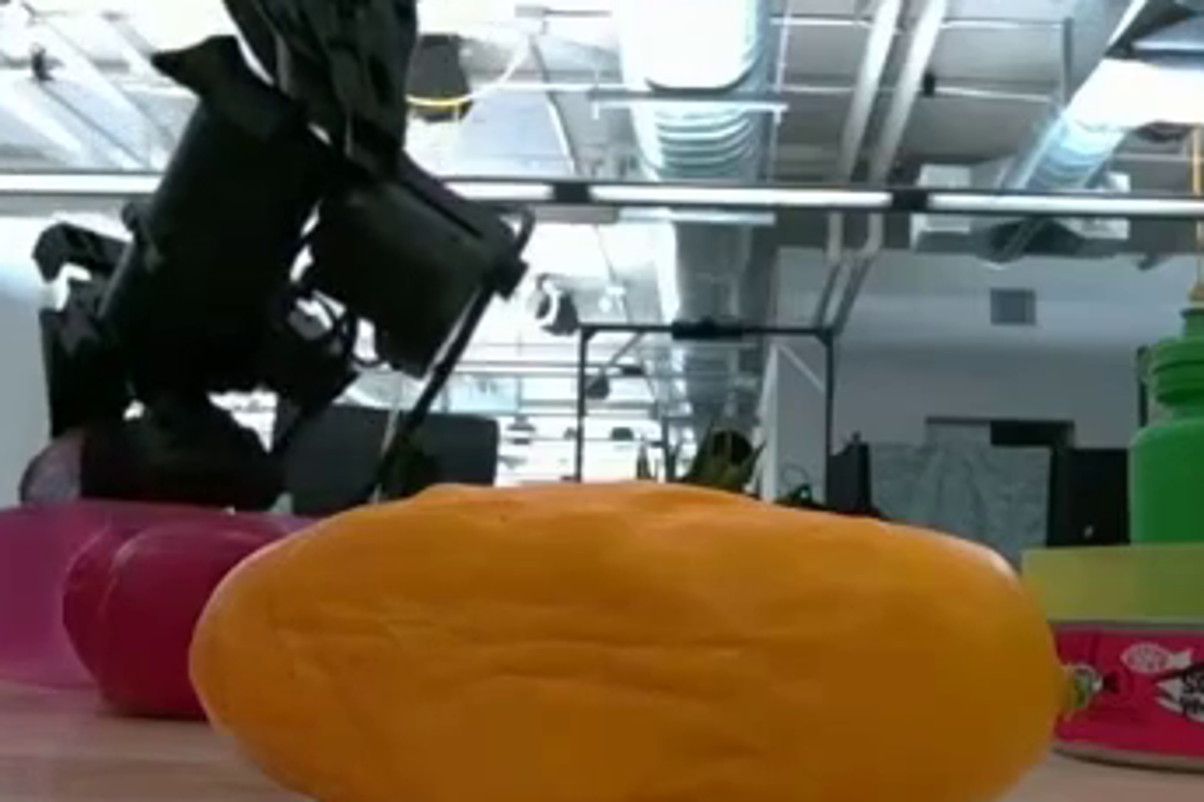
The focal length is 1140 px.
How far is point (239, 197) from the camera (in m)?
0.45
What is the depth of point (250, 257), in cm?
46.1
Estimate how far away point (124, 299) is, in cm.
46.2
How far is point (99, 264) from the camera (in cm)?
51.5
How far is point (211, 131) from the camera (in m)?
0.44
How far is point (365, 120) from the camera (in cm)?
44.6
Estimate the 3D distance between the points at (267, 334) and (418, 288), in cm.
8.2
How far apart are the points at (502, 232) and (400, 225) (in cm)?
4.7
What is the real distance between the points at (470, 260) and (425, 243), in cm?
1.9
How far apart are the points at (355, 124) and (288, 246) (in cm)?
5.9
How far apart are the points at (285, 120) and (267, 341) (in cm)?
9.4
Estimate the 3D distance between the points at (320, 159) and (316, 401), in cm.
12.2
